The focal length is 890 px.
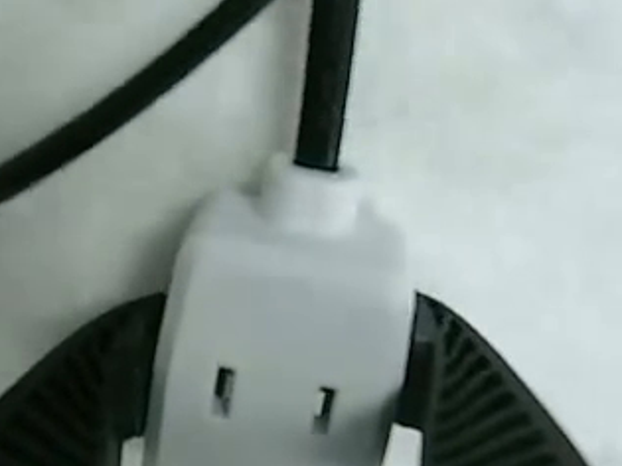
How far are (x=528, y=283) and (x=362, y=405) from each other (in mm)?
35

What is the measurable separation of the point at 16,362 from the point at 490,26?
8.8 cm

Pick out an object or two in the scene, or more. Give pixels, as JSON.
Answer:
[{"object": "black cord", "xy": [326, 36]}]

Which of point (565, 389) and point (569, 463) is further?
point (565, 389)

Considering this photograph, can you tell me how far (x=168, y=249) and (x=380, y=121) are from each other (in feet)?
0.122

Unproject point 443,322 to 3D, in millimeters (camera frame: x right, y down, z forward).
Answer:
(19, 13, 128)

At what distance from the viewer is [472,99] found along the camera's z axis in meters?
0.125

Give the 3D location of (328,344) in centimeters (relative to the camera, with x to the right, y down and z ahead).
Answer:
(0.2, 1.5, 12.1)

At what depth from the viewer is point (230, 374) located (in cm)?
12.5

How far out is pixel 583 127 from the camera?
12.7cm

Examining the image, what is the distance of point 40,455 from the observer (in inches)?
3.91

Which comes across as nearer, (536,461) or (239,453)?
(536,461)

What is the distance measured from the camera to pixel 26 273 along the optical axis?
134mm

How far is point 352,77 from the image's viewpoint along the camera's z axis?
12.4 cm

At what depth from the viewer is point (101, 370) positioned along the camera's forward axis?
0.115m

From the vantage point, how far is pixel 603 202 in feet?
0.437

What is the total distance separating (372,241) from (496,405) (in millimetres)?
29
